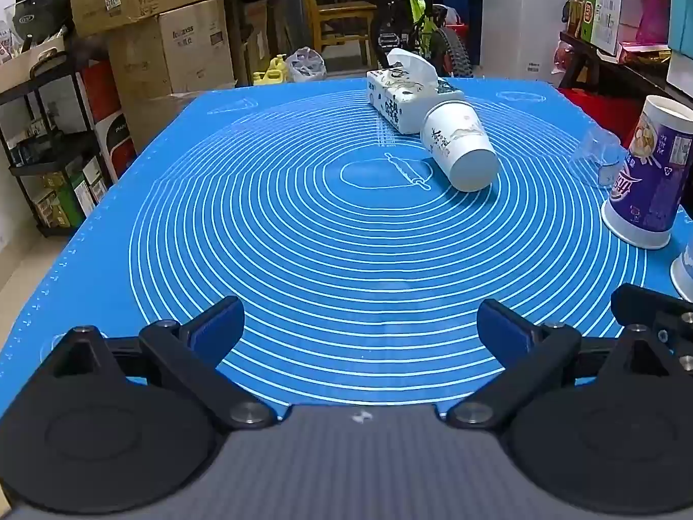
The depth at the white paper cup at (458, 147) is 33.7 centimetres.
Measured from the camera, the purple cup at (653, 173) is 25.1 centimetres away.
Between the blue mat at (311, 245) and the tissue pack, the one closer to the camera is the blue mat.
The real-world width of the white paper cup at (458, 147) is close to 5.7 centimetres.
